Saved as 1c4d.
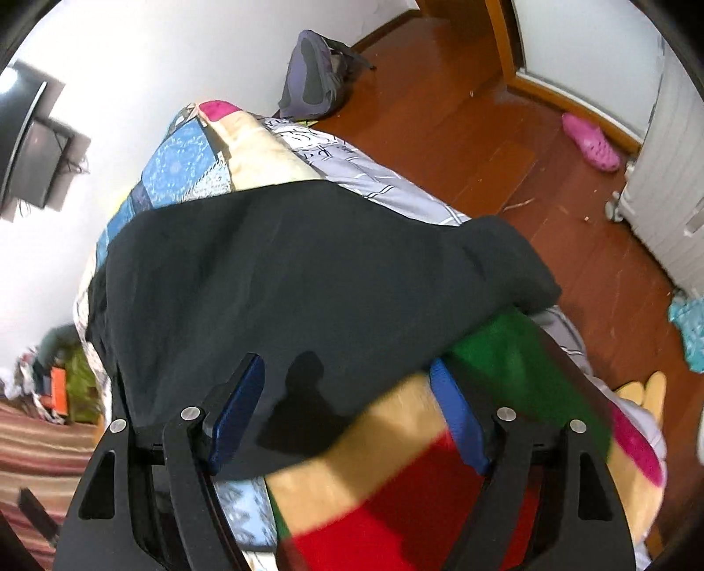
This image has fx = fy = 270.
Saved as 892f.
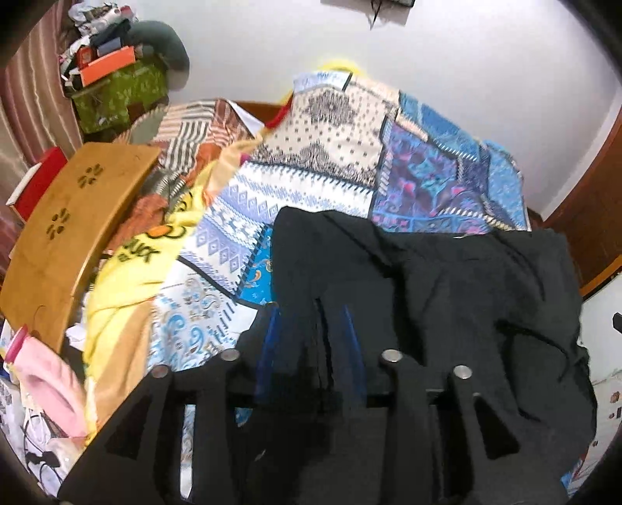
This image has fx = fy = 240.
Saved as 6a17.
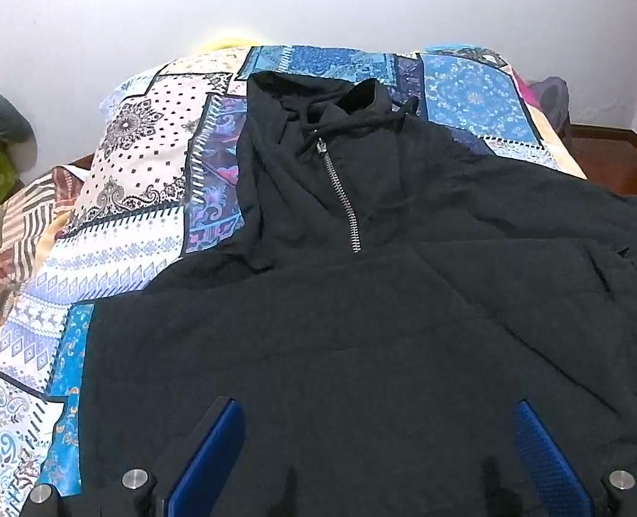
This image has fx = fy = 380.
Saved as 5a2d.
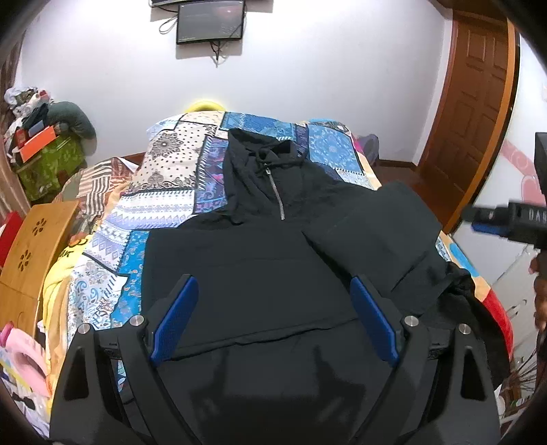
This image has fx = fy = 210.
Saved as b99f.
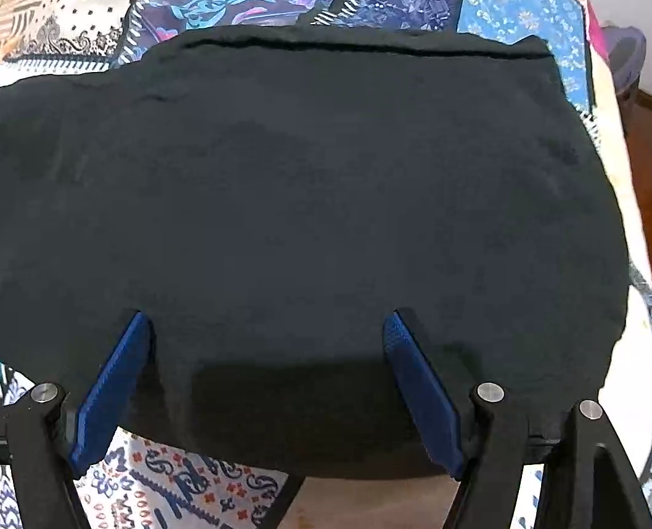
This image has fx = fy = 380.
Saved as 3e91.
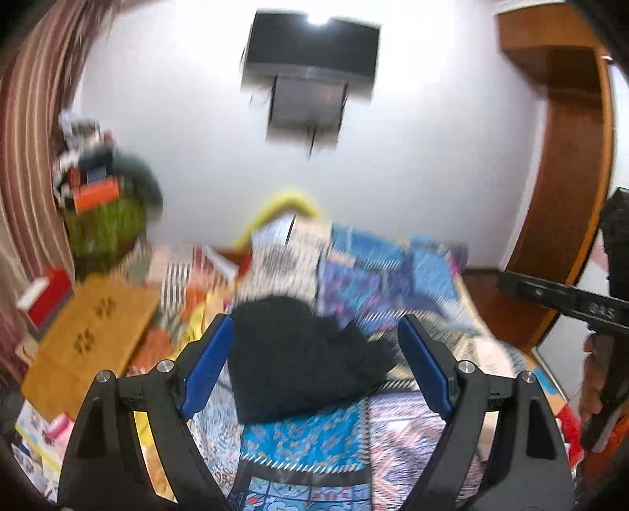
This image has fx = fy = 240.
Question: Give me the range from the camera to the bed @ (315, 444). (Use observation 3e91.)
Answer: 30.7 cm or so.

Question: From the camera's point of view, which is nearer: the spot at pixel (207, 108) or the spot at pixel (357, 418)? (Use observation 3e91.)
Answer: Should be the spot at pixel (357, 418).

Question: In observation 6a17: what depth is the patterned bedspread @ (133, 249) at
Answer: Depth: 40.1 cm.

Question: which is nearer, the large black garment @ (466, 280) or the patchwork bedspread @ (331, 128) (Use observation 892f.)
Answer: The large black garment is closer.

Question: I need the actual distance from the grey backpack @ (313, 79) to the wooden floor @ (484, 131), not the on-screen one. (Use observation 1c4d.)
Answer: Around 72.7 cm.

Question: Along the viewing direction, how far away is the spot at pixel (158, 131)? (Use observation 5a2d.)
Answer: 51.5 cm, roughly.

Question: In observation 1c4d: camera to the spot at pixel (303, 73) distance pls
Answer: It's roughly 87.1 cm from the lens.

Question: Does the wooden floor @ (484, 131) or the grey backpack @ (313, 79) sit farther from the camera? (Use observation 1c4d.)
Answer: The grey backpack.

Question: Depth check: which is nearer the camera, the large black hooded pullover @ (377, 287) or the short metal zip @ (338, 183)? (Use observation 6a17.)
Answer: The large black hooded pullover, it seems.

